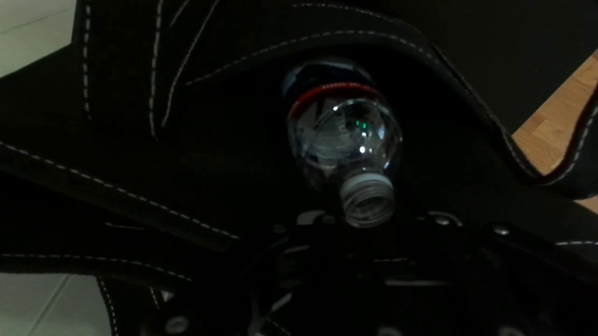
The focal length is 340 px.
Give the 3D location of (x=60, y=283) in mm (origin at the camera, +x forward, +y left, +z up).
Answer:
(286, 200, -95)

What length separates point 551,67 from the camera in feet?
1.323

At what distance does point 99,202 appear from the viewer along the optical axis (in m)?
0.135

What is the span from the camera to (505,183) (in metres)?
0.177

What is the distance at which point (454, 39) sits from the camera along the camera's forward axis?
0.385 m

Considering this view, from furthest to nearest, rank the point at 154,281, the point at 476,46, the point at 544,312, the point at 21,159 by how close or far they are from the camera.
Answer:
the point at 476,46
the point at 154,281
the point at 21,159
the point at 544,312

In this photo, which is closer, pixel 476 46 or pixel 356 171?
pixel 356 171

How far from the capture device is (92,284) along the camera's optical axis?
296mm

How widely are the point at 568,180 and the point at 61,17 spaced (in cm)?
76.0

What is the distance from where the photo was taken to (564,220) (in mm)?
160

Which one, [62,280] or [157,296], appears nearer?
[157,296]

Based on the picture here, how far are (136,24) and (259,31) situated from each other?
0.277 ft

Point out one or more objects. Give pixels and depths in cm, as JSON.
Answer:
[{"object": "bottle", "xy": [343, 136], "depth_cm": 16.3}]

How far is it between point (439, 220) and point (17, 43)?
62.9 centimetres

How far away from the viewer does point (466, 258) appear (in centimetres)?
9.7

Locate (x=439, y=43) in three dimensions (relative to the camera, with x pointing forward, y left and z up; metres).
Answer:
(0.388, -0.156, 0.142)

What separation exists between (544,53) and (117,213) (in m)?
0.461

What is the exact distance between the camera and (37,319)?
10.21 inches
